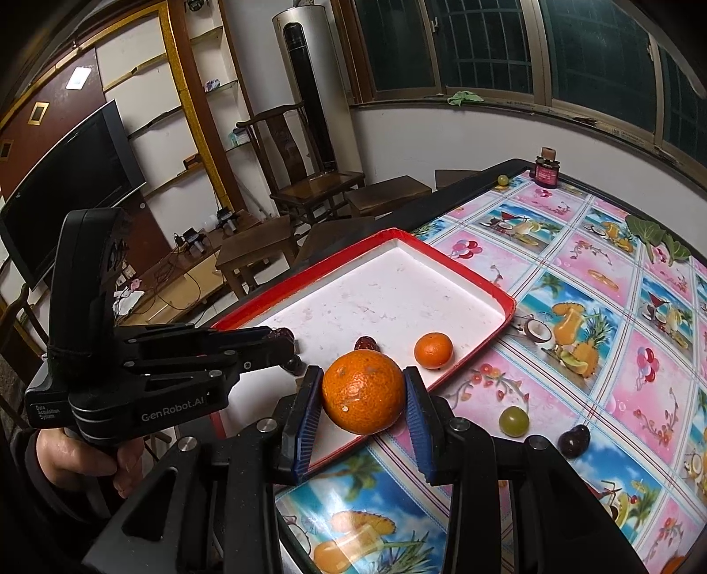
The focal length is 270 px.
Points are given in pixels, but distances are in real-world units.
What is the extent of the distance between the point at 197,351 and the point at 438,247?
32.4 cm

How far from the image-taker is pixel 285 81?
138.6 centimetres

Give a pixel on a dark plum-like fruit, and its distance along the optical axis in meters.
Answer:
(573,440), 0.141 meters

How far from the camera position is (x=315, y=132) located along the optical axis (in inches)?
60.49

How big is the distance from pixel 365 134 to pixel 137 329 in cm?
212.4

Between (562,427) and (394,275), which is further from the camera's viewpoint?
(394,275)

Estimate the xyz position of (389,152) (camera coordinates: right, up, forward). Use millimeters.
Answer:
(206, 1102, 1763)

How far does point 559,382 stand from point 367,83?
85.53 inches

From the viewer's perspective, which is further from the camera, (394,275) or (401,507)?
(394,275)

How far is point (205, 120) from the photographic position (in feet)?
4.176

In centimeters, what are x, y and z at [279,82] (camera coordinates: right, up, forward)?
(-56.7, 155.3, 137.6)

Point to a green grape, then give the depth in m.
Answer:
(514,421), 0.173 m

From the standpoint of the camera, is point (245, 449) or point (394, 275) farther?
point (394, 275)

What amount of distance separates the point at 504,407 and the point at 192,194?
2.094 m

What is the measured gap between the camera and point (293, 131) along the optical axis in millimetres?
1551

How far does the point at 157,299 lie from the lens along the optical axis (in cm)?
135.0

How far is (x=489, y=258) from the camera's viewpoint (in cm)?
33.4

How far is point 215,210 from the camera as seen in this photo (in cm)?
172.7

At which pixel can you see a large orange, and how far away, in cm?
(363, 392), 10.1 cm

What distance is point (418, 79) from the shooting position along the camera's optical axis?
1284 millimetres
